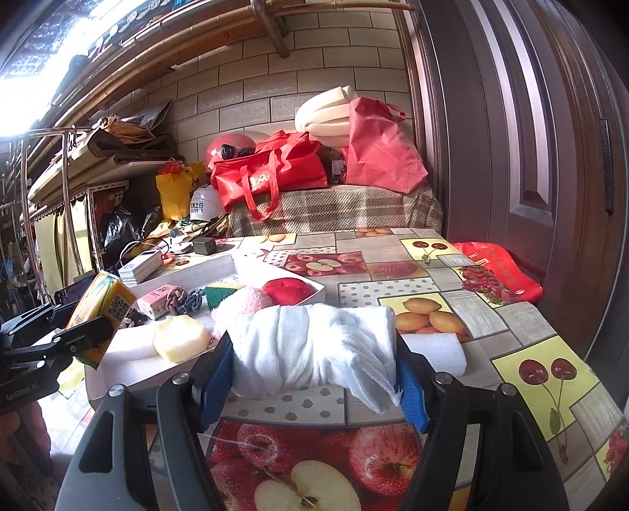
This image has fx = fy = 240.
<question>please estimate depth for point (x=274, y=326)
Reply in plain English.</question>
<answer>Around 4.1 inches.</answer>
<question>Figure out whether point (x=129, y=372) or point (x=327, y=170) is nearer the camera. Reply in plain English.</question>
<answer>Point (x=129, y=372), it seems.</answer>
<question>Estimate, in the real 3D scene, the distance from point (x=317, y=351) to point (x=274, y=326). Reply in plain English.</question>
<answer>0.9 inches</answer>
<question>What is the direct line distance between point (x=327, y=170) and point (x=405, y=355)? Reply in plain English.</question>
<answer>About 35.7 inches apart.</answer>
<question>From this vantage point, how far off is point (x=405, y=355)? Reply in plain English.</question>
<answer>Somewhere near 3.5 inches.</answer>
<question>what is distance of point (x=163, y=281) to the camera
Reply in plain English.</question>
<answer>About 14.7 inches from the camera.</answer>
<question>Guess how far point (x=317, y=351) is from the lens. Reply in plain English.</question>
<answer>About 3.7 inches from the camera.</answer>
